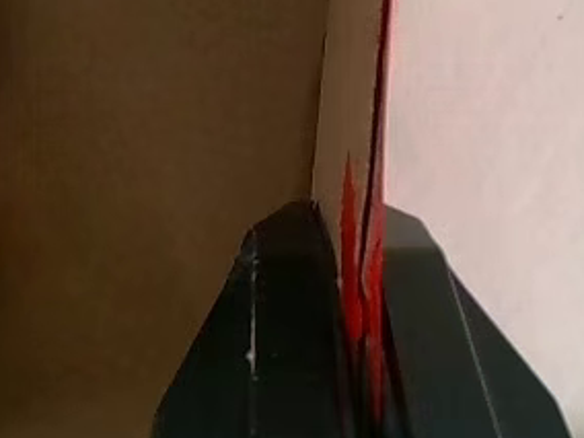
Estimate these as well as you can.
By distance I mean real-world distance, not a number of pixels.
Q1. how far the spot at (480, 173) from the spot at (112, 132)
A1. Just about 6.5 centimeters.

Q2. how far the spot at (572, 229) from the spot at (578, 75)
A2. Just about 2.7 centimeters.

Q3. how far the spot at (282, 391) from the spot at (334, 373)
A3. Just about 0.5 centimeters.

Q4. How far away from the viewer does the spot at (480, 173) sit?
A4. Approximately 14.4 centimeters.

